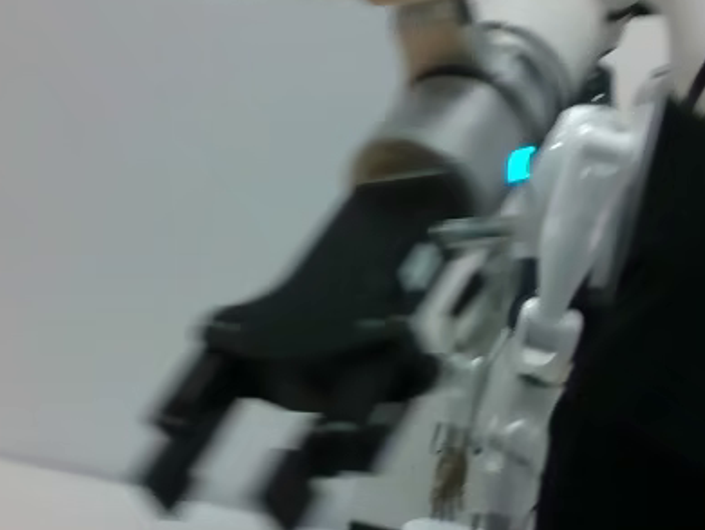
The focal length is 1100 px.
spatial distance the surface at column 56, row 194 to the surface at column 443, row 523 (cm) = 177
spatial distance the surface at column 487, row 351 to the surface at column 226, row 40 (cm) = 159
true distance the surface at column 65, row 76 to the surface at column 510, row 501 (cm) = 132
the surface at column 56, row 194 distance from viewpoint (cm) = 81
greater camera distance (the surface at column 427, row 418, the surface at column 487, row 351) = surface at column 427, row 418
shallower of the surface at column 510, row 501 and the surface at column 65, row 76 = surface at column 65, row 76
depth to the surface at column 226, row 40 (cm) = 80
